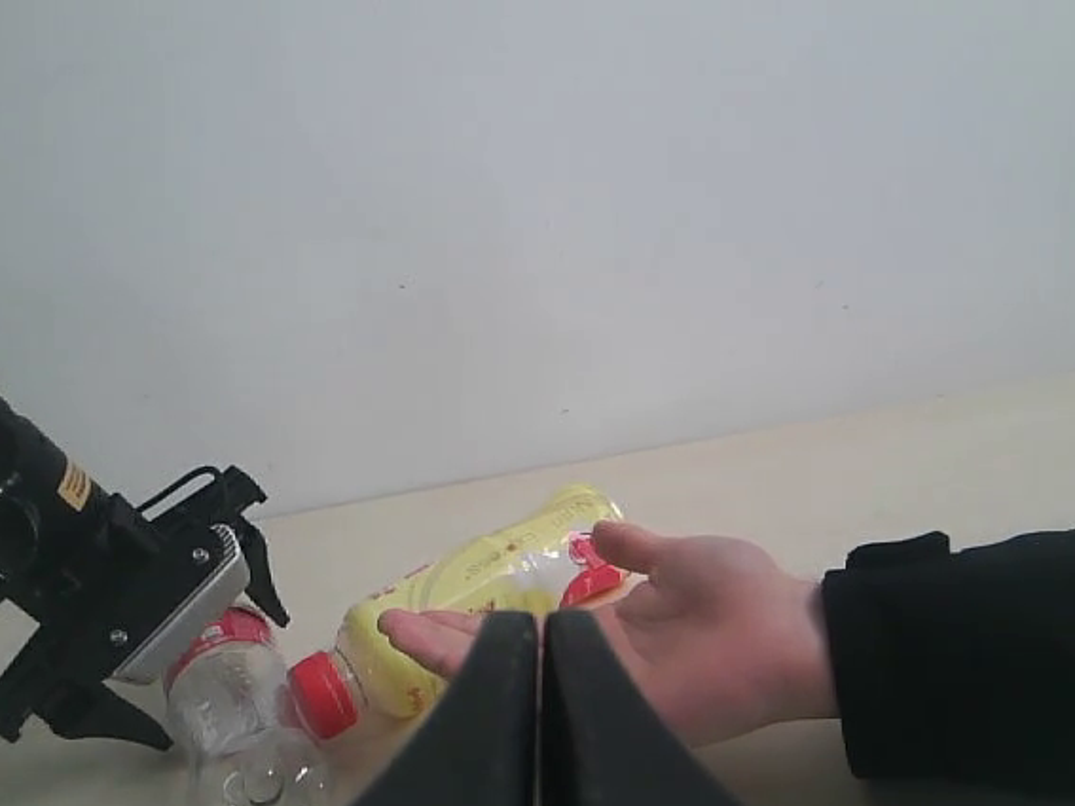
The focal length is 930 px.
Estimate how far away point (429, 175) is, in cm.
61.9
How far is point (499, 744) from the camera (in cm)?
8.4
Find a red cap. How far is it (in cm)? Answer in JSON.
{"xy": [325, 702], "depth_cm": 43.1}
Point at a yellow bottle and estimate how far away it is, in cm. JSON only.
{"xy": [535, 567], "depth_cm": 47.3}
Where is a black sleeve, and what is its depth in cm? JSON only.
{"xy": [990, 662], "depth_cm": 27.6}
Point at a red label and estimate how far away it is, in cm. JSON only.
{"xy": [241, 624], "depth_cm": 47.9}
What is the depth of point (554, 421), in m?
0.69
